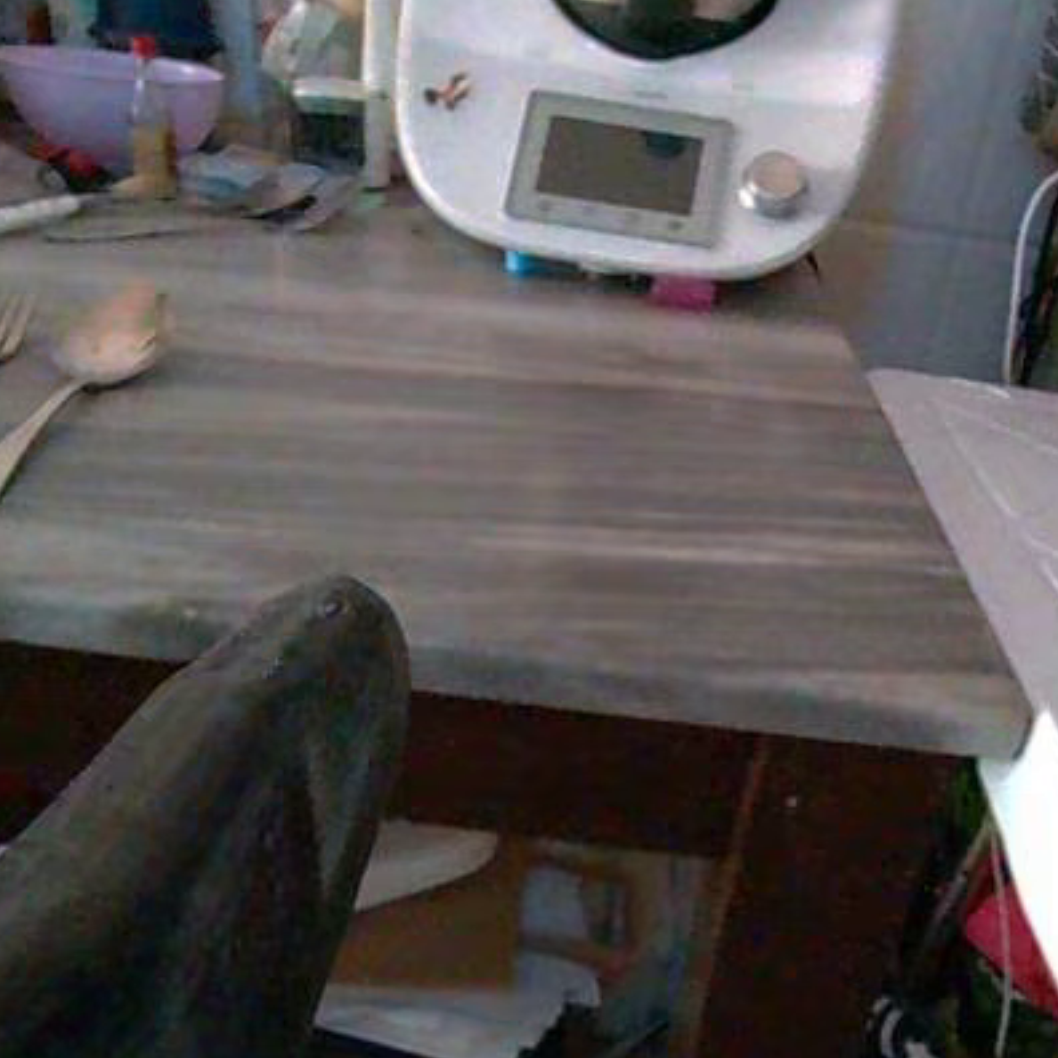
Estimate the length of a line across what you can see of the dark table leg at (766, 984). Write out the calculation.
True size ≈ 6.4 cm
Endpoints: (695, 961), (865, 1017)
Apparent size = √((865 - 695)² + (1017 - 961)²) = 179 px
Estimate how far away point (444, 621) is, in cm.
29.9
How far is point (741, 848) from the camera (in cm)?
33.7
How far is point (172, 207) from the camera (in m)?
0.646
